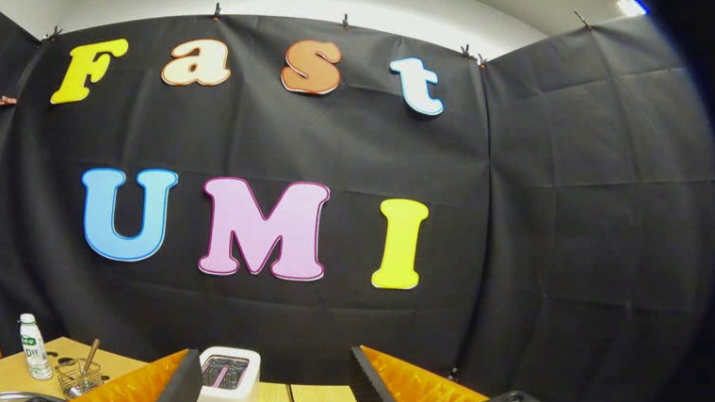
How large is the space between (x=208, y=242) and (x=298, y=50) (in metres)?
0.847

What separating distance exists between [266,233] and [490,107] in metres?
1.080

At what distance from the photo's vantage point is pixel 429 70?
45.00 inches

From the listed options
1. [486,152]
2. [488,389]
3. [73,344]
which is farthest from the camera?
[486,152]

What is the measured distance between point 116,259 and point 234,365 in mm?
549

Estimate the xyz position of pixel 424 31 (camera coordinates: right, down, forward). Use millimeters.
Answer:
(389, -917, 1248)

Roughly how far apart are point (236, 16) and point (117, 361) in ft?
4.921

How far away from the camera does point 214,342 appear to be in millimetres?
762

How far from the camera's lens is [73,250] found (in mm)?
632

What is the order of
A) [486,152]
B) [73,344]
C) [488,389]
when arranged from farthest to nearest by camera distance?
[486,152]
[488,389]
[73,344]

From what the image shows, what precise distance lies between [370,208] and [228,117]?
56.2 centimetres

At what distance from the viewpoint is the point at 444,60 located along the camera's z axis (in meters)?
1.185

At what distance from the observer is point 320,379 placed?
830 millimetres

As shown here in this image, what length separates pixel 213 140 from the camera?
86.1 centimetres

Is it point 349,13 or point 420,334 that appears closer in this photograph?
point 420,334

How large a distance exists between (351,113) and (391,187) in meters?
0.311

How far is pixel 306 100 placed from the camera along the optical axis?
38.28 inches

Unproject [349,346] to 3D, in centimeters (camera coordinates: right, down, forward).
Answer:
(0.2, 51.9, 87.2)

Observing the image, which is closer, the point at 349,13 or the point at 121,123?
the point at 121,123

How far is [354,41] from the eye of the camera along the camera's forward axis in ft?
3.579

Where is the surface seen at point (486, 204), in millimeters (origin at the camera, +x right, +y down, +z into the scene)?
(495, 9, 1083)

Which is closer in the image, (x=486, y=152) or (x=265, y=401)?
(x=265, y=401)

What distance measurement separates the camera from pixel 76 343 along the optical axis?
56.1cm
